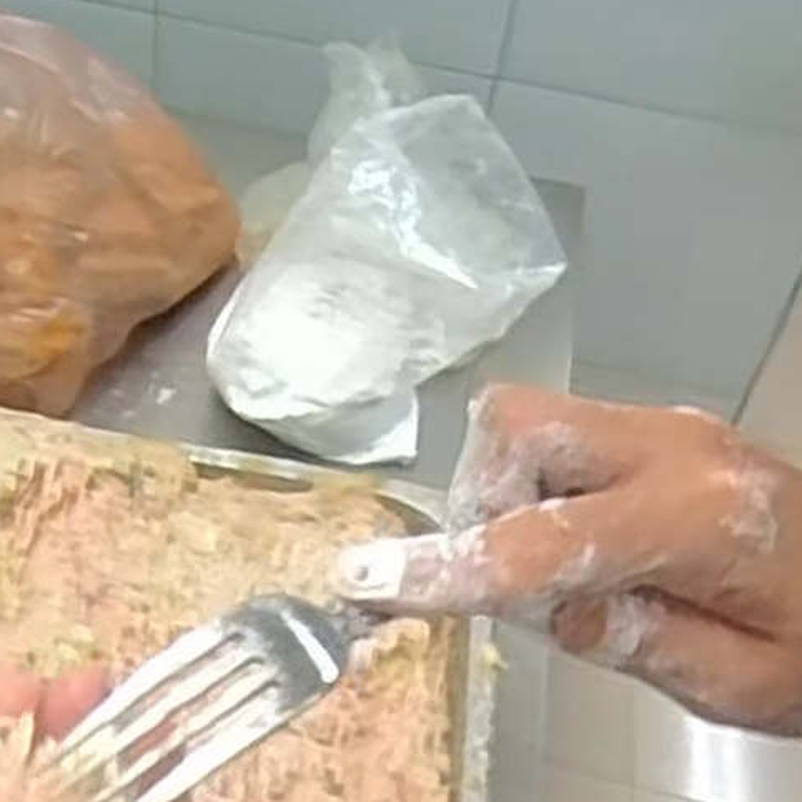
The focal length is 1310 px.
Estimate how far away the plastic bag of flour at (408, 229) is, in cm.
77.8
